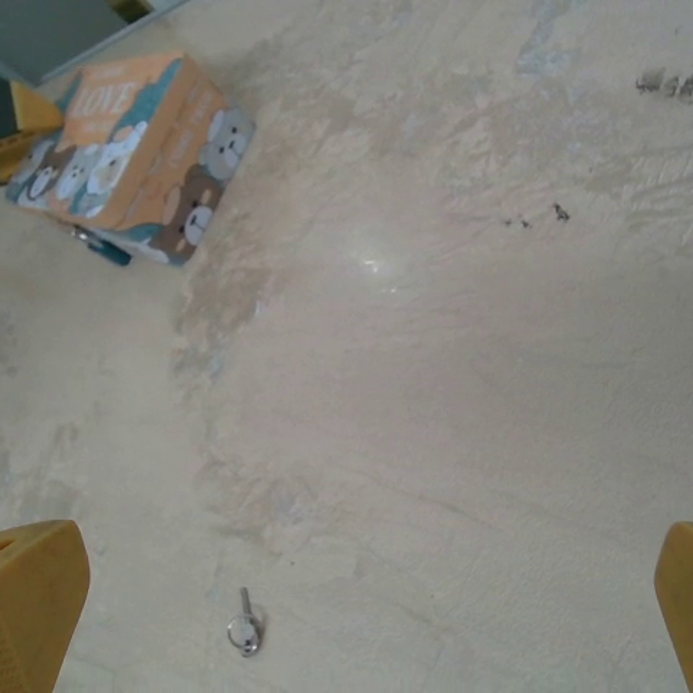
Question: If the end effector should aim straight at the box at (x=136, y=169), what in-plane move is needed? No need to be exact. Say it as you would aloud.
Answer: Left by fifteen centimetres, up by one centimetre.

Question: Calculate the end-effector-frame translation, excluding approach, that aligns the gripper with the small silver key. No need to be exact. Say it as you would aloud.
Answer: Left by six centimetres, down by seventeen centimetres.

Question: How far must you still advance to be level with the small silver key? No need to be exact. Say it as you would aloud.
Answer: Eleven centimetres.

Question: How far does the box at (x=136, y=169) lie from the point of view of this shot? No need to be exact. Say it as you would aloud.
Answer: Thirty-seven centimetres.

